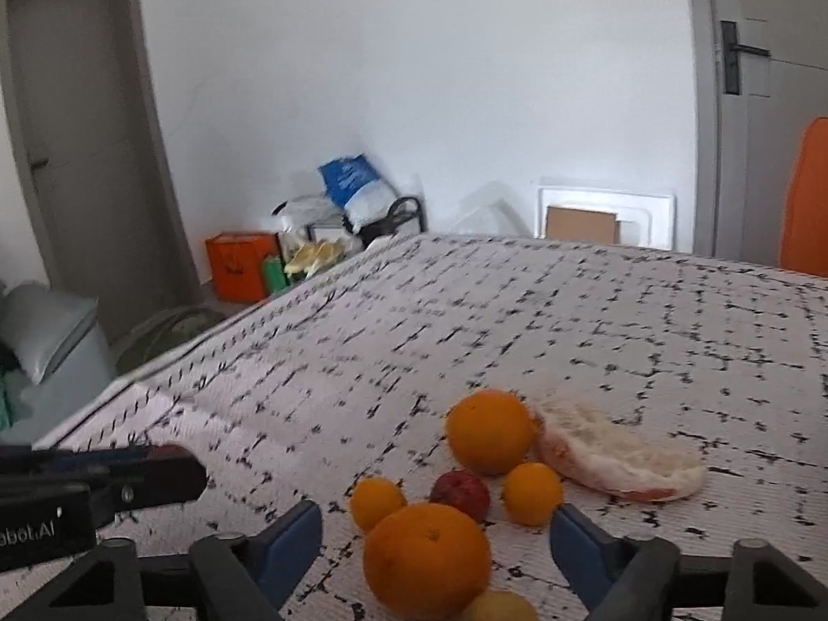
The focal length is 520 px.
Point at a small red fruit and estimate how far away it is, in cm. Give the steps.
Position in the image: (463, 491)
Endpoints: (436, 481), (490, 505)
Size in the image = sqrt((490 - 436)^2 + (505 - 481)^2) = 59 px
True size ≈ 2.3 cm
Depth = focal length * true size / size in the image = 520 * 2.3 / 59 = 20.3 cm
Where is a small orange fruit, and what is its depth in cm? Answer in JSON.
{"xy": [428, 559], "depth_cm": 15.5}
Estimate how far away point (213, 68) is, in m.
1.97
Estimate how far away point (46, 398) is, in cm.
120.3
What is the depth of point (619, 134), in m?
1.43
